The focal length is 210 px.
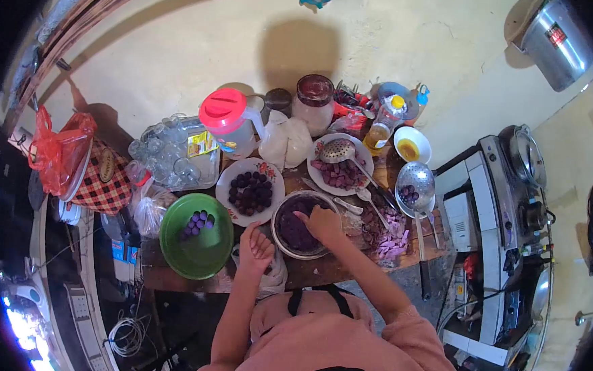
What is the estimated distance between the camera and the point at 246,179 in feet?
2.095

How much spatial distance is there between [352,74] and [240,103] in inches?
14.04

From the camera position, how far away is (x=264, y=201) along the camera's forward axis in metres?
0.603

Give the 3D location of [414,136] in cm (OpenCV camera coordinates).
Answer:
(42.6, -18.0, 65.3)

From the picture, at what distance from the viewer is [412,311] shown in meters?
0.292

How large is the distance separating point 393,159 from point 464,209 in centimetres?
107.7

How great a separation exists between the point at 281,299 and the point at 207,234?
30.3 centimetres

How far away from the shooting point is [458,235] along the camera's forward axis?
4.095ft

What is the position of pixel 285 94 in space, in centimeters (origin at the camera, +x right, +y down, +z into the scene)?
(-3.7, -28.8, 61.3)

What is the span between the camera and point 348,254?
1.315 ft

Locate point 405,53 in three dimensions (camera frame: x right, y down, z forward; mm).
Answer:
(317, -396, 465)

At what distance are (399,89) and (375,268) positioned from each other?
0.570m

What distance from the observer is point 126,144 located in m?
0.637

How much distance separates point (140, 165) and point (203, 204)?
274mm

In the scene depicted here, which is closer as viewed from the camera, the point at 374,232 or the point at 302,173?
the point at 374,232

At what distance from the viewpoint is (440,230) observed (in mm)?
605

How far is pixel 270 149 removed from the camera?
0.596 metres

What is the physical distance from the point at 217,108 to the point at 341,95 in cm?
38.8

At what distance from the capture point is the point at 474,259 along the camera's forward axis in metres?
1.097

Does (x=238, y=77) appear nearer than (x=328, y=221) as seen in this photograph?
No
